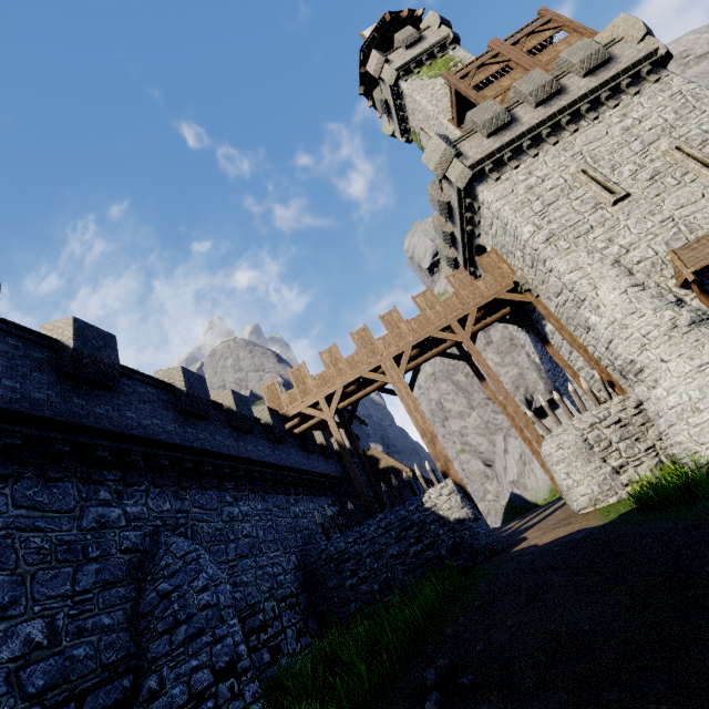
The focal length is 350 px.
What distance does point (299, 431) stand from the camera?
21.7 metres

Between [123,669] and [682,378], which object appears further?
[682,378]

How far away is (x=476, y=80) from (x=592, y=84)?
21.0 ft

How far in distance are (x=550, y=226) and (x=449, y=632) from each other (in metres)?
15.0

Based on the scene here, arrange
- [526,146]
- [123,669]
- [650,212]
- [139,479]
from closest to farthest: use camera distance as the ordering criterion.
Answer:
1. [123,669]
2. [139,479]
3. [650,212]
4. [526,146]

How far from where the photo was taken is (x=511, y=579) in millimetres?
9297

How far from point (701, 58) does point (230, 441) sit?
249 ft

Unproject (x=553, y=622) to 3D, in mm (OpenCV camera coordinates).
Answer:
(3609, 4855, 6434)

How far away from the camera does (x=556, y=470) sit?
14.0 metres

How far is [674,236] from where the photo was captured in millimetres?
13281

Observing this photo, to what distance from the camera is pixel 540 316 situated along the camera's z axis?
60.0 ft

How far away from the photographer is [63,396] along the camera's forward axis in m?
8.84

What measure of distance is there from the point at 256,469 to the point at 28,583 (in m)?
8.93

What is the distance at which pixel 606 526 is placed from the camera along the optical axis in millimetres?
9453

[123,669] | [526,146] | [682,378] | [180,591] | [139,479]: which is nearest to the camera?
[123,669]

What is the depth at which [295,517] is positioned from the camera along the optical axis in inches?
672

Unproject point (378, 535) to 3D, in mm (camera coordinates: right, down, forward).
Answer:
(996, 7576, 14828)

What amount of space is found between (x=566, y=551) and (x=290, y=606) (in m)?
9.87

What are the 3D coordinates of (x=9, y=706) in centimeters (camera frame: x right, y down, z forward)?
(-551, 562, 566)

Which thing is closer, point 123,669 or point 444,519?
point 123,669

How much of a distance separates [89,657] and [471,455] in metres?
55.2

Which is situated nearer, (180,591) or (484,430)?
(180,591)

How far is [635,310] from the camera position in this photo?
12422mm
